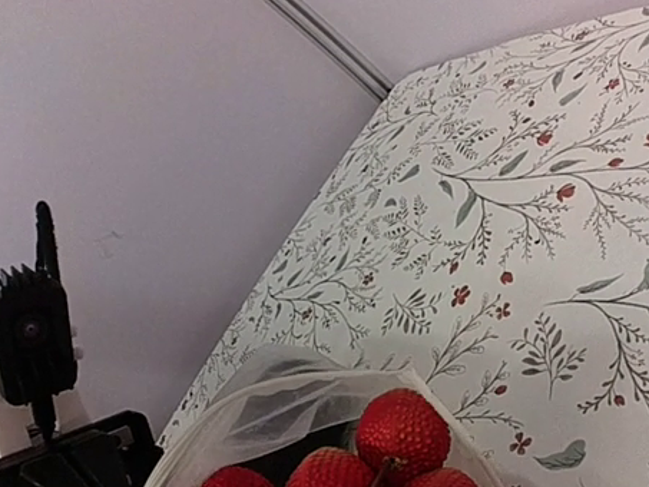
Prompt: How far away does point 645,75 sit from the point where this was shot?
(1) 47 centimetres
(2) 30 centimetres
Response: (2)

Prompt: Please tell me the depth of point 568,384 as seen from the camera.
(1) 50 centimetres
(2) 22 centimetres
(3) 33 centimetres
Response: (2)

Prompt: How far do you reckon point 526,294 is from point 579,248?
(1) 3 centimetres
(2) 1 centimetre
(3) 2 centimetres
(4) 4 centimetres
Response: (4)

